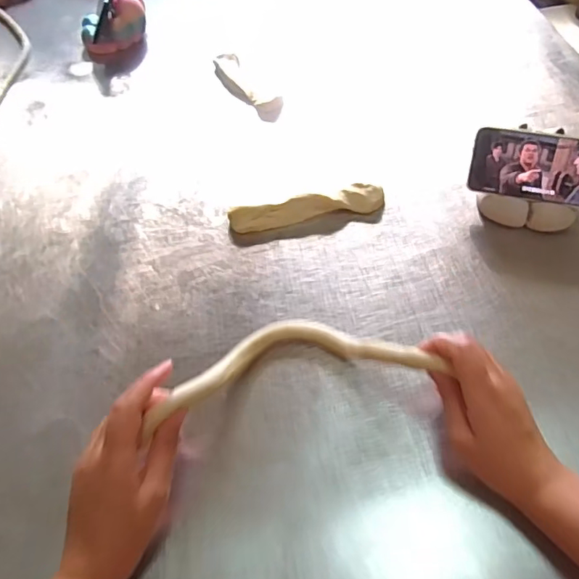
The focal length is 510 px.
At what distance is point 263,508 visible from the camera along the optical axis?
428 millimetres

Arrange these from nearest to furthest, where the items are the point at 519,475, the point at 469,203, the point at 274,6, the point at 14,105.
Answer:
the point at 519,475, the point at 469,203, the point at 14,105, the point at 274,6

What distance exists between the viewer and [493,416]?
0.376 meters

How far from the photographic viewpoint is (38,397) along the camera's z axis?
0.488m

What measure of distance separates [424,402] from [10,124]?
2.094ft

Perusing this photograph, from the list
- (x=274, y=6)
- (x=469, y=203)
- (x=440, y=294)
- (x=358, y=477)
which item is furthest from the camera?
(x=274, y=6)

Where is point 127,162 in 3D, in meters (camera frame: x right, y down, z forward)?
(-0.203, -0.163, 0.658)

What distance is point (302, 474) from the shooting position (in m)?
0.439

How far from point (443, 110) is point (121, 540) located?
0.618 m

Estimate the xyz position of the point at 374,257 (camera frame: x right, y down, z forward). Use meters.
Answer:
(0.092, -0.035, 0.547)

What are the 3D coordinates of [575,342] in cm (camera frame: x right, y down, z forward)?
(27.2, 5.1, 47.3)

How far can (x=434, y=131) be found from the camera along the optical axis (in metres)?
0.670

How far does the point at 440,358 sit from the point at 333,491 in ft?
0.451

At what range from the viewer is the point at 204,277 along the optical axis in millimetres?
550

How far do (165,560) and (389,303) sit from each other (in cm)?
28.4

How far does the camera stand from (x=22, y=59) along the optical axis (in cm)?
80.9

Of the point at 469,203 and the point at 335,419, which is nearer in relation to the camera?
the point at 335,419

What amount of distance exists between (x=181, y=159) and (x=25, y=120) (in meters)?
0.234

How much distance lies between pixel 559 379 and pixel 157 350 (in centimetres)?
37.2

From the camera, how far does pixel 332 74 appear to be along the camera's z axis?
750 mm

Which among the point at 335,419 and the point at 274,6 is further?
the point at 274,6

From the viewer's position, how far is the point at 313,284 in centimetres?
53.5
